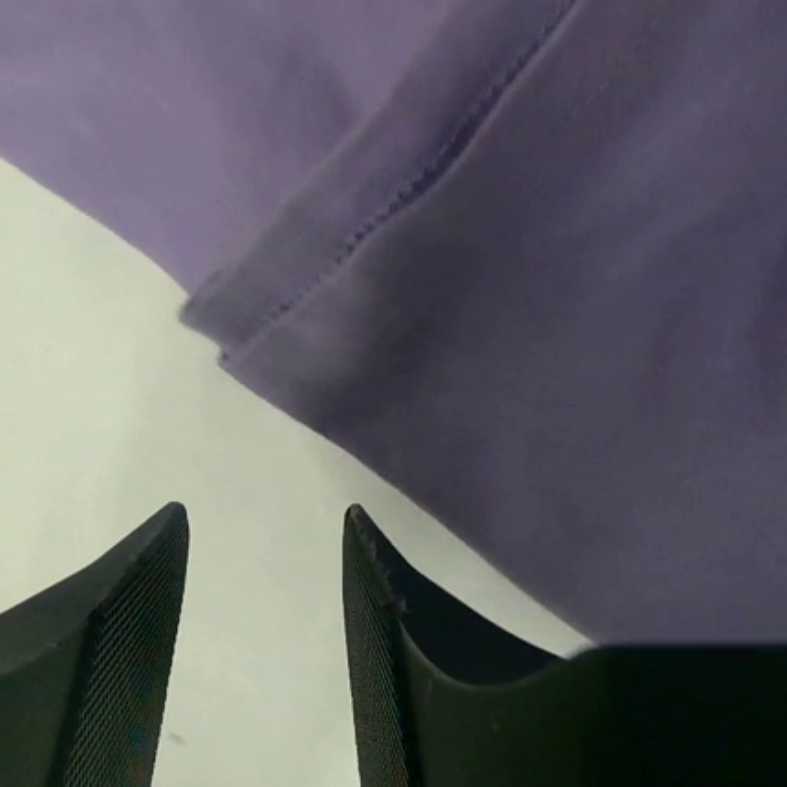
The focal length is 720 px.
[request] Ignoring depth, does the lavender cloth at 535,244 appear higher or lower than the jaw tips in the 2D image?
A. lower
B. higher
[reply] B
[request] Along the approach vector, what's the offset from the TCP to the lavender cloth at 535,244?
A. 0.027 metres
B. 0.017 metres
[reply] A
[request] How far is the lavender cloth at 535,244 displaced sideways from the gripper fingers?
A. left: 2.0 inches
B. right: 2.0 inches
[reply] B
